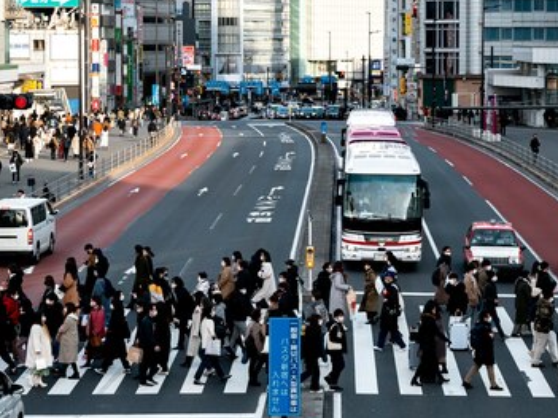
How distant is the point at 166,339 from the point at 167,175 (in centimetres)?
4083

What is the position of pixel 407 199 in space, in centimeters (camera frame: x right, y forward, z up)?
(359, 4192, 27)

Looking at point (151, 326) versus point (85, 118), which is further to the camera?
point (85, 118)

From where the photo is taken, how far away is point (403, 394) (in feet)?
87.8

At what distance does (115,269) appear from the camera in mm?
42040

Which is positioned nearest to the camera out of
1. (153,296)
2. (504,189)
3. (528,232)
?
(153,296)

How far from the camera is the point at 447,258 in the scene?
35507mm

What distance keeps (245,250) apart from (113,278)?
5.73 m

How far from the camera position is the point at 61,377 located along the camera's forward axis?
28.2 m

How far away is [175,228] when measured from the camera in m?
50.4

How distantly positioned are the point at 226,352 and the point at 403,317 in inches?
243

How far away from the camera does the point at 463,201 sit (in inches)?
2295

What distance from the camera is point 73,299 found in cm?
3212

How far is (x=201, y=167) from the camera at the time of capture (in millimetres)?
72396

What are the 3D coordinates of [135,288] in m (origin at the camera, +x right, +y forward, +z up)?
(-3.10, 32.56, -1.72)

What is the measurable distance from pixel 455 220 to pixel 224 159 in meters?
26.0

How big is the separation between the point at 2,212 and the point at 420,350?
18.1 m

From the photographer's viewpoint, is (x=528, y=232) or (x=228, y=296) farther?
(x=528, y=232)

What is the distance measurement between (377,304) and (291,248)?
1150 cm

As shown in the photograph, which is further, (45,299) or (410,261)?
(410,261)

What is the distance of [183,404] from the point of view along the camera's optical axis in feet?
85.5

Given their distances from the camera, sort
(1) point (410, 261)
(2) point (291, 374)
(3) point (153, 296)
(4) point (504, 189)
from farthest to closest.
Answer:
(4) point (504, 189) > (1) point (410, 261) > (3) point (153, 296) > (2) point (291, 374)

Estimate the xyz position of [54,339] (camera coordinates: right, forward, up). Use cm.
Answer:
(-431, 2886, -251)
